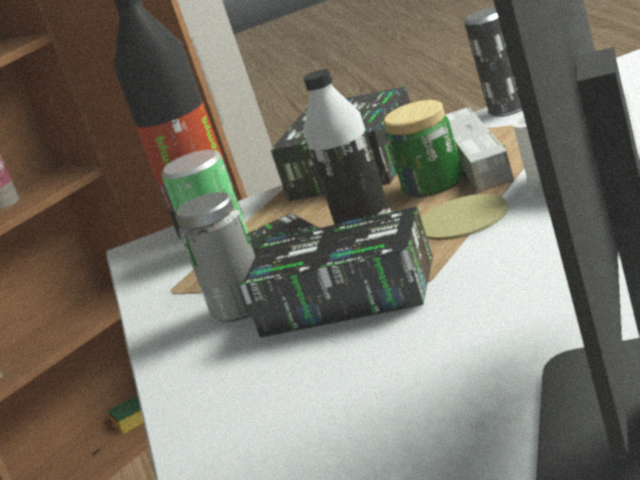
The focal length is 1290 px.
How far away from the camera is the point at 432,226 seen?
55.40 inches

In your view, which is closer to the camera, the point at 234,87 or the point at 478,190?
the point at 478,190

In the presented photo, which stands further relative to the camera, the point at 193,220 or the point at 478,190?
the point at 478,190

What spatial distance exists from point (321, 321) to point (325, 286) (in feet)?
0.129

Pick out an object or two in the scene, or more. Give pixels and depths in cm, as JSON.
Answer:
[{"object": "box", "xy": [339, 272], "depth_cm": 124.7}, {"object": "can", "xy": [492, 63], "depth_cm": 164.7}]

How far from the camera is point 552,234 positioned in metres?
1.309

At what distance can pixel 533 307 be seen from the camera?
46.45 inches

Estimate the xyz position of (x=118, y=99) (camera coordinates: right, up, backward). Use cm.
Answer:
(-37.4, 26.1, -239.3)

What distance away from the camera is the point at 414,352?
46.11 inches

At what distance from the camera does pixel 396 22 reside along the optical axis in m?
5.229

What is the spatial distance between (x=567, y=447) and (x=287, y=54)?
446.3 cm

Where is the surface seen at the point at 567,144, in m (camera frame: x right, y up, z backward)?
(0.135, 0.052, -0.705)

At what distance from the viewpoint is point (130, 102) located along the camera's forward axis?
1.562 metres

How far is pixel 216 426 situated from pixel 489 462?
28.7 cm

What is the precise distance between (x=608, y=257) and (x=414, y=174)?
684 millimetres

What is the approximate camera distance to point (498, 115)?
167.8 centimetres

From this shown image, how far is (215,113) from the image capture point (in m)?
2.281

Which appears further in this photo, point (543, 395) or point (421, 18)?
point (421, 18)
